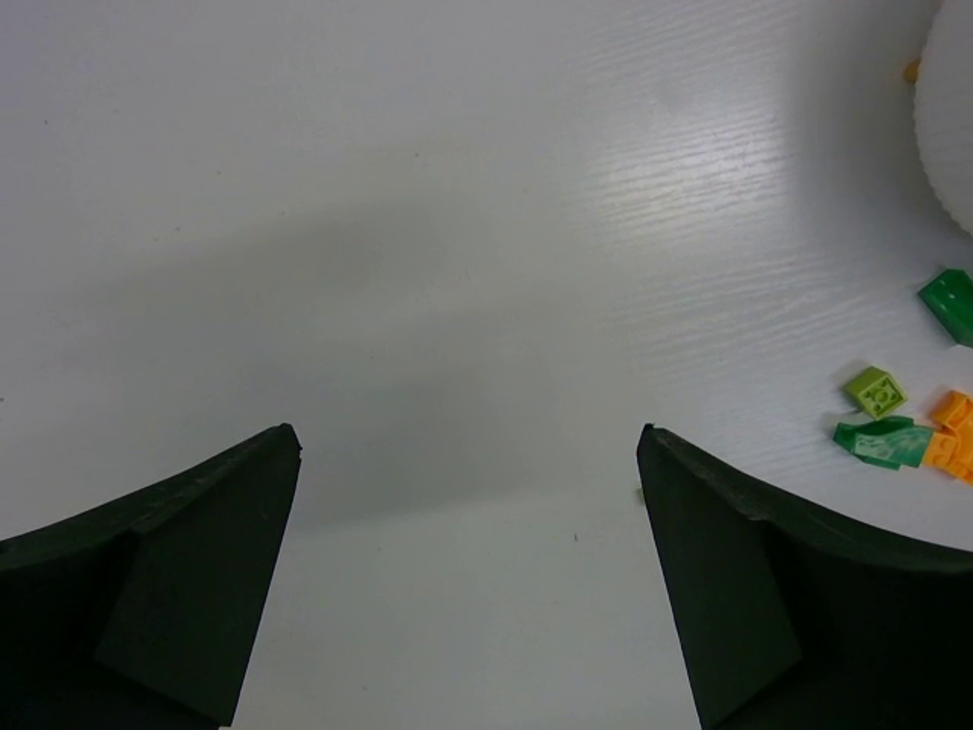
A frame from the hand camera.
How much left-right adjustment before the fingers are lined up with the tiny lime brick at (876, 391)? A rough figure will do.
Right: 0.18 m

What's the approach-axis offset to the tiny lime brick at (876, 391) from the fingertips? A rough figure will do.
Approx. 0.07 m

